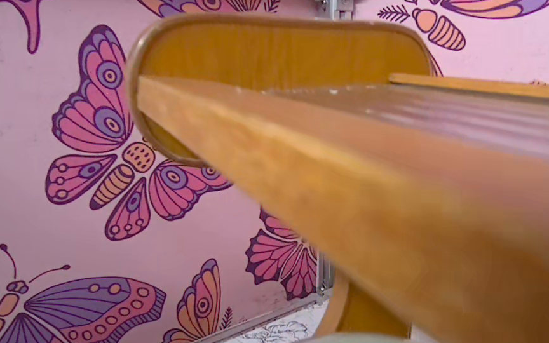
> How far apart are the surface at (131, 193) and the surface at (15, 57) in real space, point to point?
15.4 centimeters
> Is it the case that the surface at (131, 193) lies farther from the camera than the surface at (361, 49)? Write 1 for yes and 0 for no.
1
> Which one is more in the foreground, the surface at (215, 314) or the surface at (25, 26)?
the surface at (25, 26)
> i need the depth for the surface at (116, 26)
46.6 centimeters
